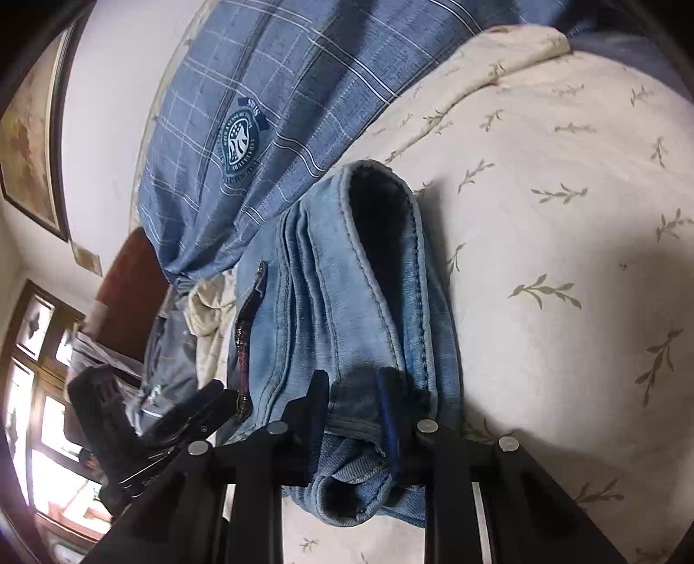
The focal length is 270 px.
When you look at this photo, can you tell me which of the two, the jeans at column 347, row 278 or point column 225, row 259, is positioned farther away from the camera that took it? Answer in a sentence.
Between the jeans at column 347, row 278 and point column 225, row 259, the greater distance from the camera belongs to point column 225, row 259.
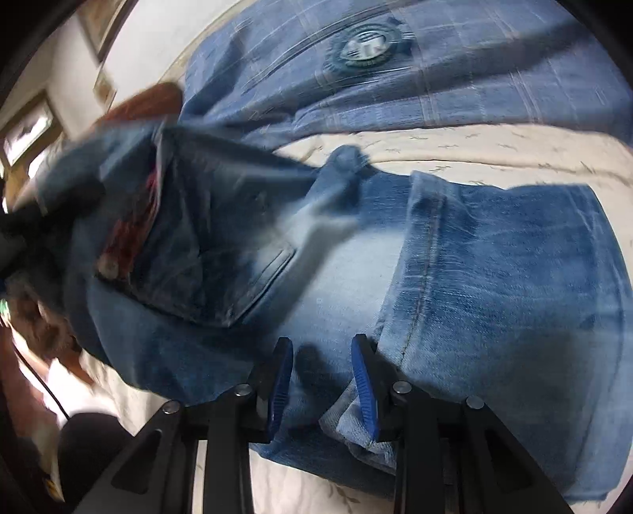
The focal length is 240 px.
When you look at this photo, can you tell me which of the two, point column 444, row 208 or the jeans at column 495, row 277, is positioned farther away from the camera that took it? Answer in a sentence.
Between point column 444, row 208 and the jeans at column 495, row 277, the greater distance from the camera belongs to point column 444, row 208.
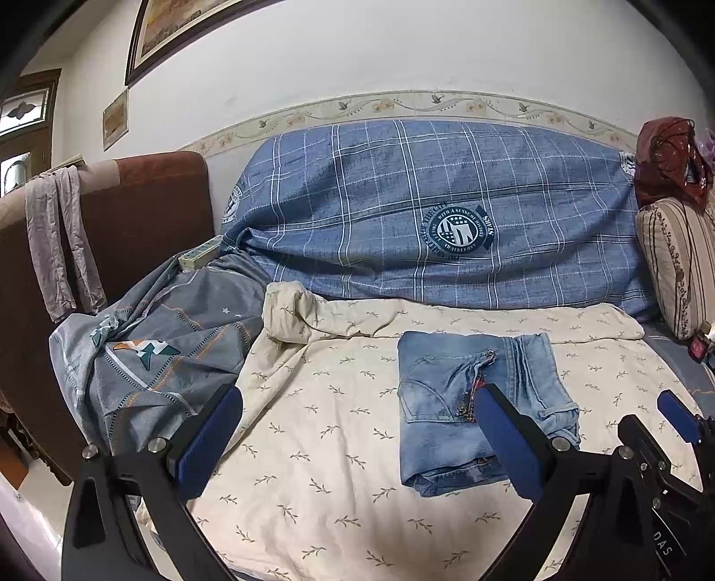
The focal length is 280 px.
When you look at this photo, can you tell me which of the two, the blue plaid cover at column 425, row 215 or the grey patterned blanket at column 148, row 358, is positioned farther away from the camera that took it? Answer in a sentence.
Between the blue plaid cover at column 425, row 215 and the grey patterned blanket at column 148, row 358, the greater distance from the camera belongs to the blue plaid cover.
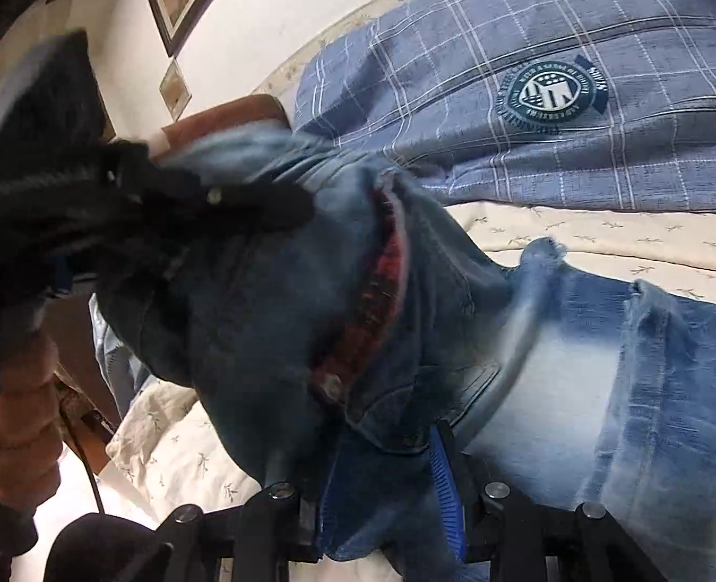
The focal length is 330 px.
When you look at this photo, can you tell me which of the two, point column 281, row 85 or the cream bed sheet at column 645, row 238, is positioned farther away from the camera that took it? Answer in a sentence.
Between point column 281, row 85 and the cream bed sheet at column 645, row 238, the greater distance from the camera belongs to point column 281, row 85.
